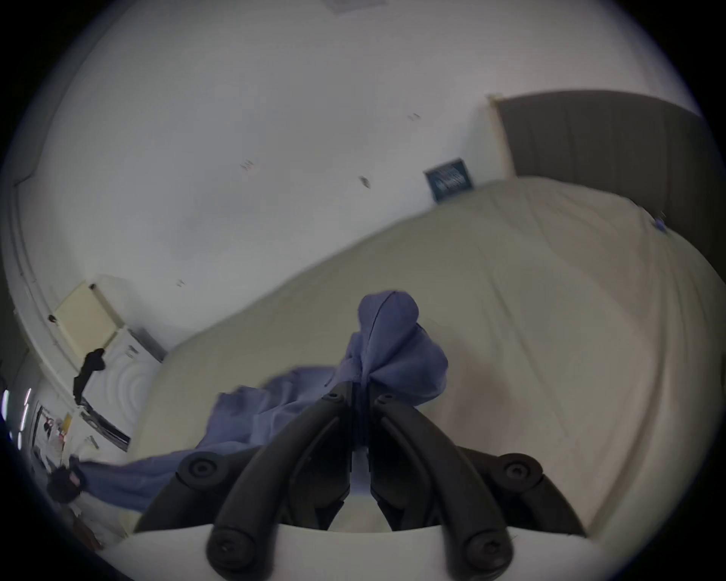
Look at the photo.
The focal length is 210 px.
* **the point at x=511, y=350 depth from viewpoint:** 22.3 cm.
* **closest to lens, the point at x=517, y=245 or the point at x=492, y=218:** The point at x=517, y=245.
* **the point at x=194, y=329 z-depth:** 95.1 cm.
